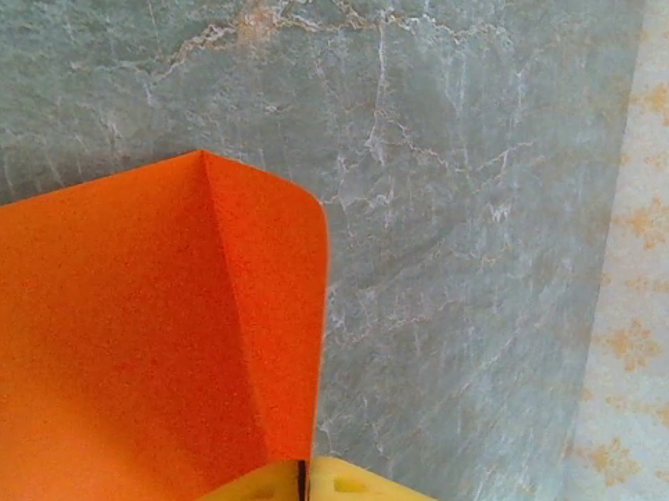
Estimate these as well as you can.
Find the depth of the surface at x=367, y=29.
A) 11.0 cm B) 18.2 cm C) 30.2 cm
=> B
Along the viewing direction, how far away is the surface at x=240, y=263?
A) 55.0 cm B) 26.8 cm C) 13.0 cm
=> C
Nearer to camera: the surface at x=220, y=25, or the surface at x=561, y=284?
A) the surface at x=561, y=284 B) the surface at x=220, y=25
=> B
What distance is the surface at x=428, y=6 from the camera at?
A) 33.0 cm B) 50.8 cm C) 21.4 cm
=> C
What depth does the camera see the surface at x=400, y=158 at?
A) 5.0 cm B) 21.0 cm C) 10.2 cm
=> B
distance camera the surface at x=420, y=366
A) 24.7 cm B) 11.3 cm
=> A
